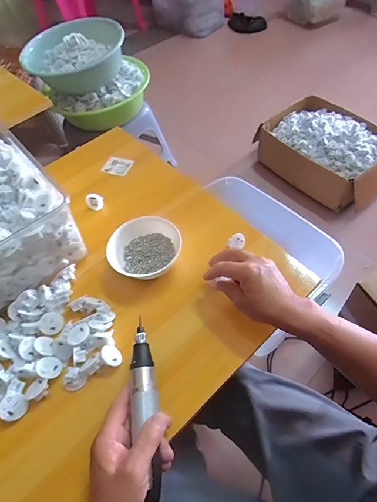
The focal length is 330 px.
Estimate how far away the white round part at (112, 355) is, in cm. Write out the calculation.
Opposite edges: (100, 355), (122, 355)
Actual size ≈ 3.2 cm
Apparent size = 122 − 100 = 22 px
Depth = focal length × actual size ÷ apparent size = 330 × 3.2 ÷ 22 = 48.0 cm
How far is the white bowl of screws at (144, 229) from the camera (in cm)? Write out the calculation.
Opposite edges: (106, 247), (181, 247)
Actual size ≈ 12.8 cm
Apparent size = 181 − 106 = 75 px
Depth = focal length × actual size ÷ apparent size = 330 × 12.8 ÷ 75 = 56.3 cm
